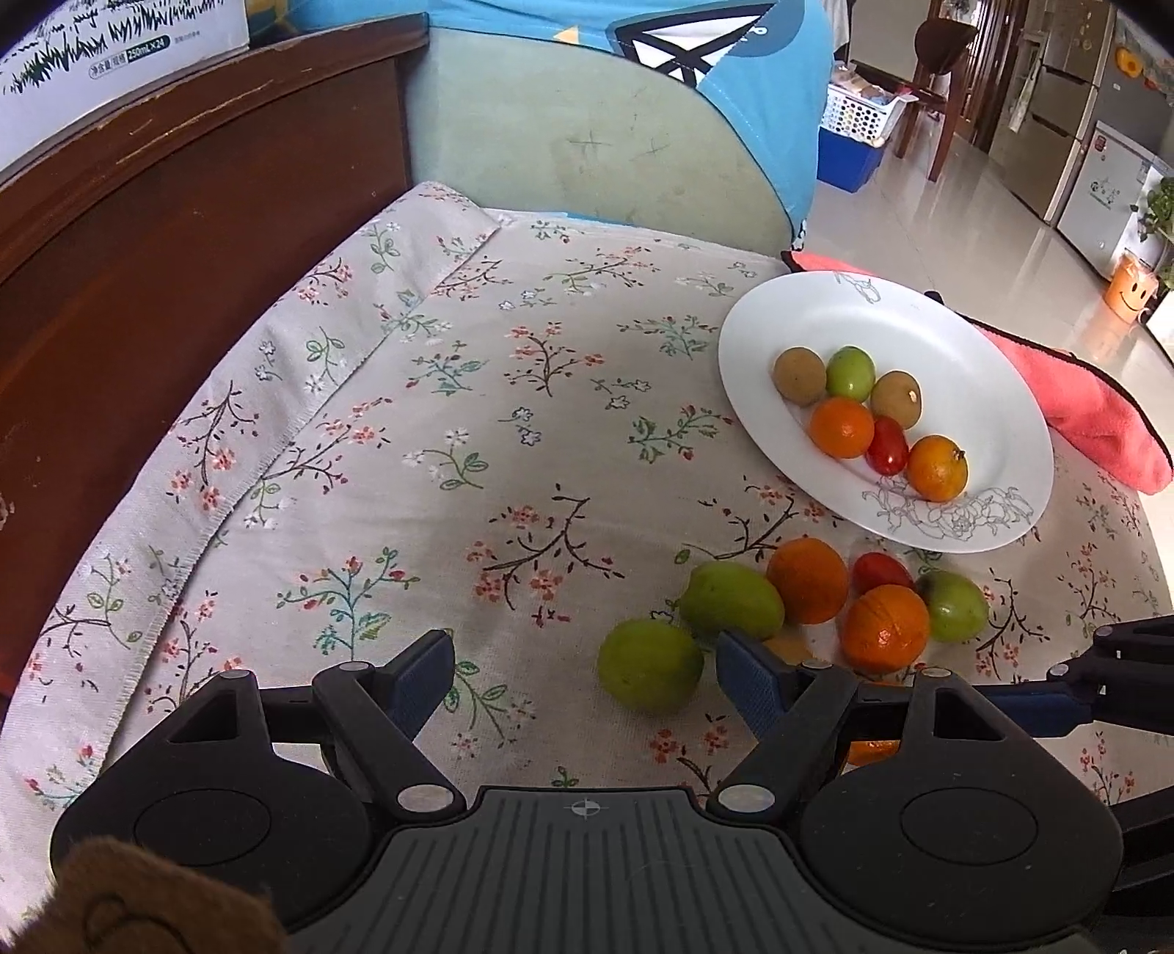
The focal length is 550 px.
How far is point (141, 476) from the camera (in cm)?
17.5
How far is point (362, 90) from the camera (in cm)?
26.6
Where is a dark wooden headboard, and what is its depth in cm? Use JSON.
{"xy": [183, 205], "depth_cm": 17.0}
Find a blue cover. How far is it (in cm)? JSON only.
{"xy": [764, 104], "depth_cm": 29.2}
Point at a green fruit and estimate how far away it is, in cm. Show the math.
Position in the image: (650, 664)
Opposite edges: (599, 648), (697, 683)
Size in pixels = sqrt((697 - 599)**2 + (683 - 648)**2) = 104 px
Real size ~ 3.3 cm
Distance from the camera = focal length * real size / size in pixels = 550 * 3.3 / 104 = 17.5 cm
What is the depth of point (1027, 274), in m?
1.302
